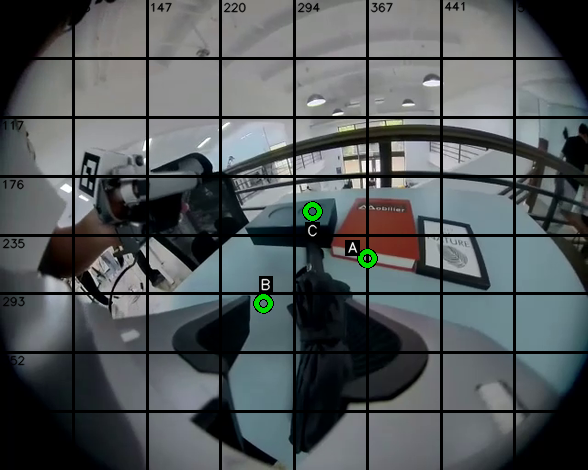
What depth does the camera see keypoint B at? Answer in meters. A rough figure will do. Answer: roughly 0.24m
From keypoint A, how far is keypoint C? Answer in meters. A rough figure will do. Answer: roughly 0.18m
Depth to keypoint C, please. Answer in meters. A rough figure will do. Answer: roughly 0.37m
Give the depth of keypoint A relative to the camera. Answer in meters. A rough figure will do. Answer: roughly 0.25m
